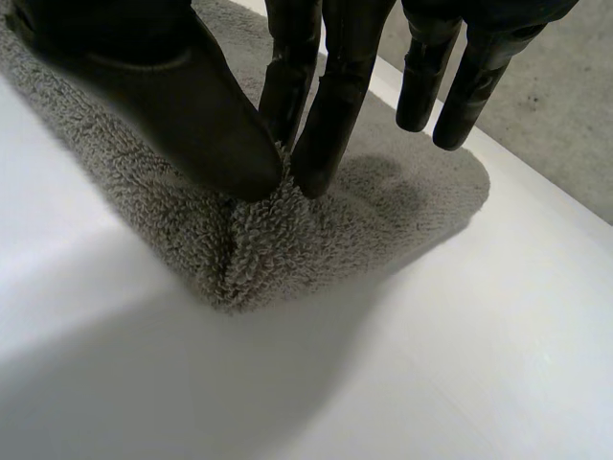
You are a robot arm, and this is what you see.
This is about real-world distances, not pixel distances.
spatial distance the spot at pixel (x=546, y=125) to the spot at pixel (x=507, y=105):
6.3 cm
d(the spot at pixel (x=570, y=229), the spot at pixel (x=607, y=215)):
16.9 cm
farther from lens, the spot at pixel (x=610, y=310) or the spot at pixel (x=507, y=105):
The spot at pixel (x=507, y=105)
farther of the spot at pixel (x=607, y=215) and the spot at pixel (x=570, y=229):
The spot at pixel (x=607, y=215)
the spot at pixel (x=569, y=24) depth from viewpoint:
51.2 cm
